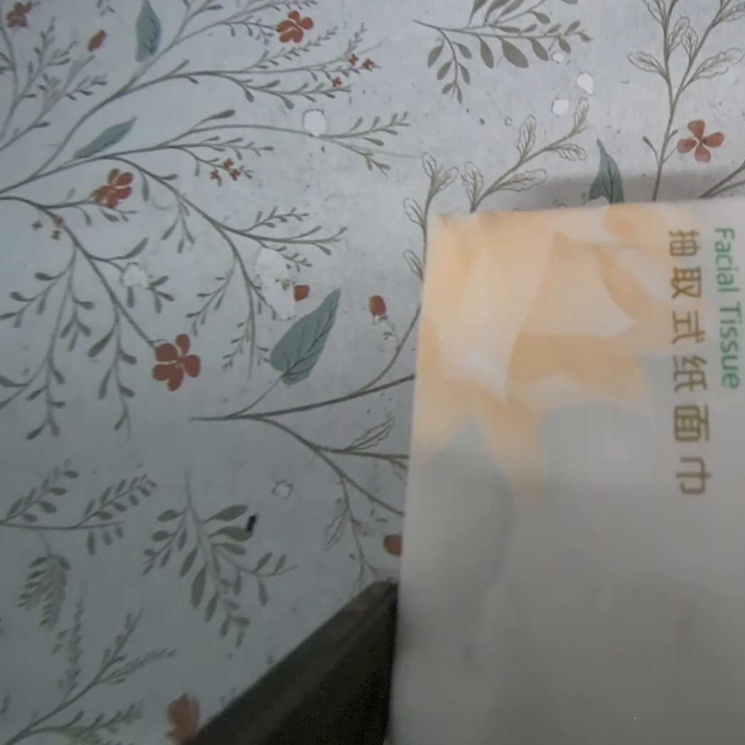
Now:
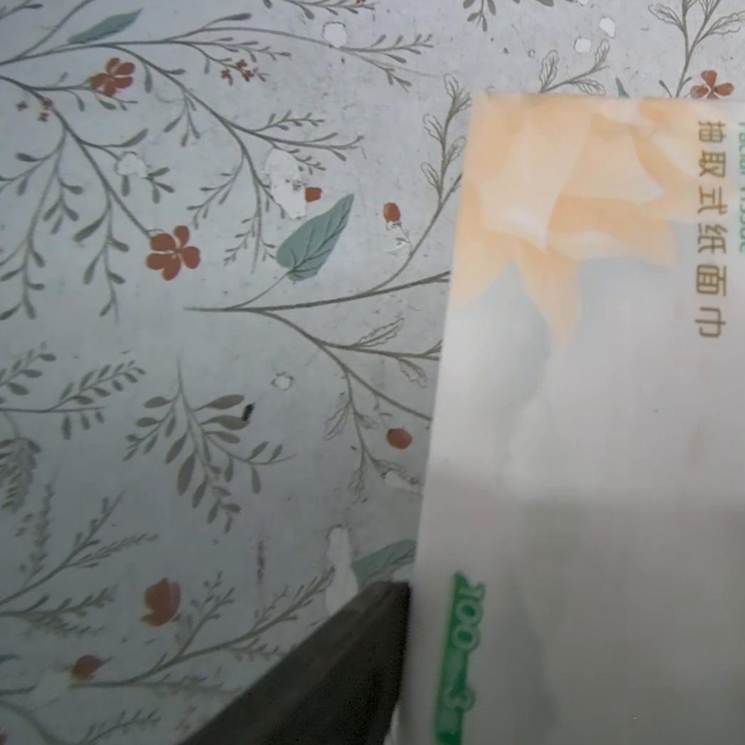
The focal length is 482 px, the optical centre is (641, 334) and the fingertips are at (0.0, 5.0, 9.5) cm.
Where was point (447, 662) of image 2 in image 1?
out of view
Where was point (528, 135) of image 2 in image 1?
[484, 265]
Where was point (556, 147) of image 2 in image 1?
[514, 277]
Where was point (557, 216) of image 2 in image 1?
[517, 360]
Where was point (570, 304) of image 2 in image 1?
[536, 462]
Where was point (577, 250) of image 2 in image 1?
[540, 399]
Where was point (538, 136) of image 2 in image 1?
[495, 265]
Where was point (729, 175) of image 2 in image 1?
[706, 294]
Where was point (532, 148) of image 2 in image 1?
[488, 280]
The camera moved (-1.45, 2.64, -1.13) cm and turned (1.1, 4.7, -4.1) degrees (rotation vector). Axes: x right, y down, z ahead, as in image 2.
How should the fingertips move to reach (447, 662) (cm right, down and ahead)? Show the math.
Same point in image 1: out of view, so can't triangulate
Depth by eye: about 8.8 cm
Right of the camera: about -3.5 cm
Down from the camera: about 5.6 cm
Offset = (right, down, depth) - fingertips = (-3.5, 5.6, 8.8) - (0.0, 5.0, 9.5) = (-3.5, 0.6, -0.7) cm
Between the fingers? maybe
